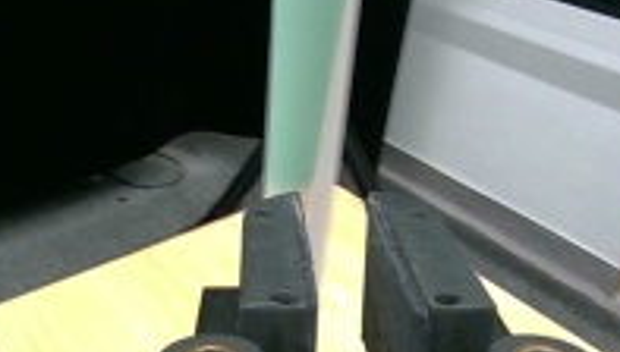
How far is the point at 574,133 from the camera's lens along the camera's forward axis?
151.9 cm

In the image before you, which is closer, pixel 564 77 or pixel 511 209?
pixel 564 77

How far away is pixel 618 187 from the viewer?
58.30 inches

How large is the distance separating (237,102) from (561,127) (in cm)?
81.7

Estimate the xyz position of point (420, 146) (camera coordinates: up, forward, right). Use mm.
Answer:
(78, 1857, 292)

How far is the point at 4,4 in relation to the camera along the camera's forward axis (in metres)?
1.33

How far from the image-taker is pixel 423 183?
6.133 feet

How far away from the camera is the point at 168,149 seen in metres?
1.94

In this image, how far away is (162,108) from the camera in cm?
169.6

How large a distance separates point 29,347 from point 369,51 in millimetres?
1192

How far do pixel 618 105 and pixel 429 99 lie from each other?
48.5 centimetres

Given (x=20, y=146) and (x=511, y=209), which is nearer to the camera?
(x=20, y=146)

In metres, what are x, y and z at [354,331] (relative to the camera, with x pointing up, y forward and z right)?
(-0.124, 0.543, 0.034)

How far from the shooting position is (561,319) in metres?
1.46

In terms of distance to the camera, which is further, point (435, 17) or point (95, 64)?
point (435, 17)

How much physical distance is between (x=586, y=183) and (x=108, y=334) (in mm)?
1272

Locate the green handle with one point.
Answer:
(319, 4)

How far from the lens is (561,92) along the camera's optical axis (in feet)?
4.98
